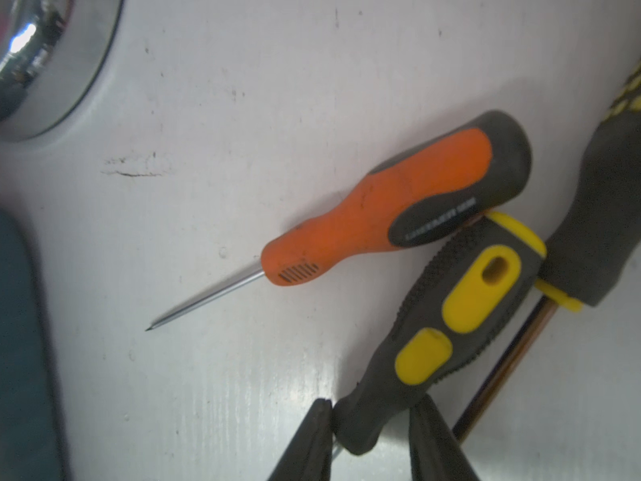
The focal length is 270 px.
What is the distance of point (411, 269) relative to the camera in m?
0.09

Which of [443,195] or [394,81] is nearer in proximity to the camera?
[443,195]

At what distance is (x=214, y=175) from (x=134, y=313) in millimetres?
72

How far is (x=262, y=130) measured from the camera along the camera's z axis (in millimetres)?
110

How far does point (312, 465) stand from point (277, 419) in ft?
0.16

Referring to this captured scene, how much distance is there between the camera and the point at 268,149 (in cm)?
11.0

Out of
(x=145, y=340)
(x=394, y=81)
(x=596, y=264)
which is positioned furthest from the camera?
(x=145, y=340)

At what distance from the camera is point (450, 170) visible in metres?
0.07

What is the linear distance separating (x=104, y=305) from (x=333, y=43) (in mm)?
150

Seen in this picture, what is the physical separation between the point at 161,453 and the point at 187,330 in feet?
0.20

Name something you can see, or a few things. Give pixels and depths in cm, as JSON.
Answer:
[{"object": "black-and-yellow screwdriver", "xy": [454, 316], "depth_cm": 5.9}]

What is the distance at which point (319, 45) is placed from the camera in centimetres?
10.1

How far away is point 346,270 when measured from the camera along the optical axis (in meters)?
0.10

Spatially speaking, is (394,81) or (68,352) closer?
(394,81)

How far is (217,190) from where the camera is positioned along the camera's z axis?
119 millimetres

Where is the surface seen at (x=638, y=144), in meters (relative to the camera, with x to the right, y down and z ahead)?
(0.073, -0.021, 0.053)

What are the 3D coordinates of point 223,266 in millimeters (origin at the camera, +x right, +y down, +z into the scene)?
(-40, 11, 119)

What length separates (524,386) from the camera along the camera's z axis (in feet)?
0.26
